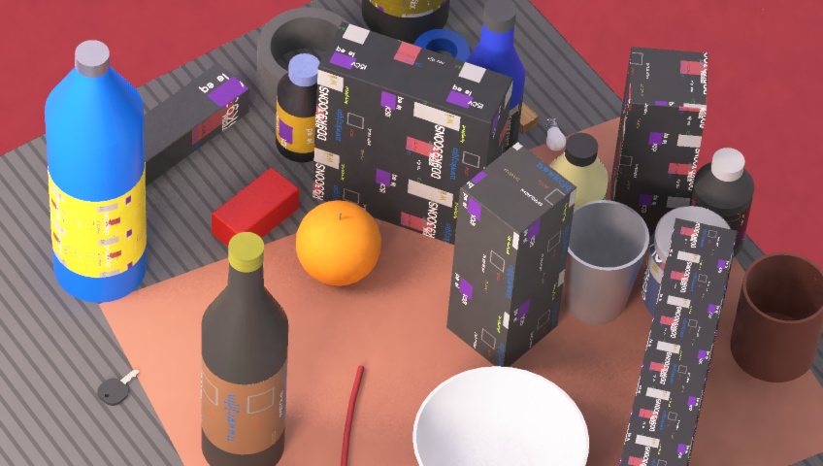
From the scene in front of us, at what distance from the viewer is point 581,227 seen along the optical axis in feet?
10.698

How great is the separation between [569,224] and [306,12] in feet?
1.419

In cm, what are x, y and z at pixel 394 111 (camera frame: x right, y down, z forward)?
(-1.6, -11.2, 321.3)

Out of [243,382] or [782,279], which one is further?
[782,279]

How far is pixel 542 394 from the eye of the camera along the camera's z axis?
10.487 feet

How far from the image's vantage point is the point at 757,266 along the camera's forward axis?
10.589 feet

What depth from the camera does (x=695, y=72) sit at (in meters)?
3.221

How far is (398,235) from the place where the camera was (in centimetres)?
333.9

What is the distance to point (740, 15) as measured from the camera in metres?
4.481

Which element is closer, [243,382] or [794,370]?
[243,382]

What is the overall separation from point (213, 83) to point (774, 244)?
1087mm

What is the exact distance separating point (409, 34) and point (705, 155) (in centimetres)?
94.4

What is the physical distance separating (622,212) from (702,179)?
8.8 cm

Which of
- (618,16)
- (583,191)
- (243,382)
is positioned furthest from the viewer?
(618,16)

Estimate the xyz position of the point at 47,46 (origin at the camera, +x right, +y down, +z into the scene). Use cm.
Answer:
(-45.8, -23.5, 439.3)

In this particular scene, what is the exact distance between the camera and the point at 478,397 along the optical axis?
3204 mm

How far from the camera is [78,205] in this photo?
3159mm

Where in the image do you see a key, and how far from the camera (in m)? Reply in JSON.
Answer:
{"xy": [115, 389], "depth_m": 3.212}
